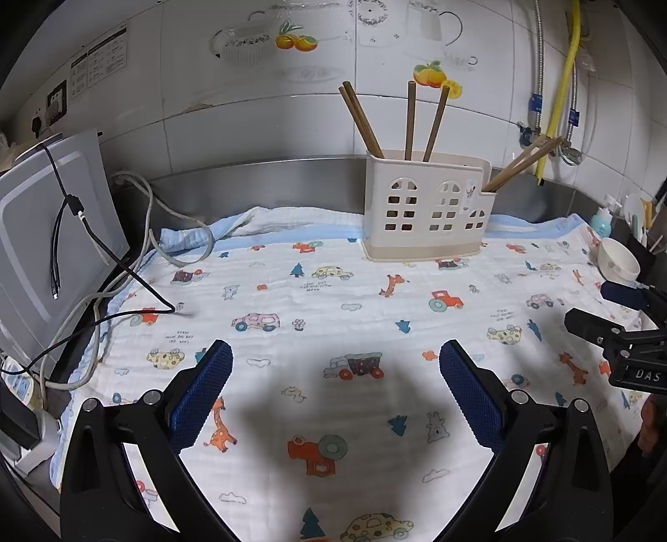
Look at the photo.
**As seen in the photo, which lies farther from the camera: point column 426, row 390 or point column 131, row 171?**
Point column 131, row 171.

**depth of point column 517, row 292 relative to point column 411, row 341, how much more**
50 millimetres.

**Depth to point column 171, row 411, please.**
58 millimetres.

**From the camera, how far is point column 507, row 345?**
227 millimetres.

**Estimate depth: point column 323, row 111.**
355 millimetres.

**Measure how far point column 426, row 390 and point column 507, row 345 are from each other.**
114 millimetres.

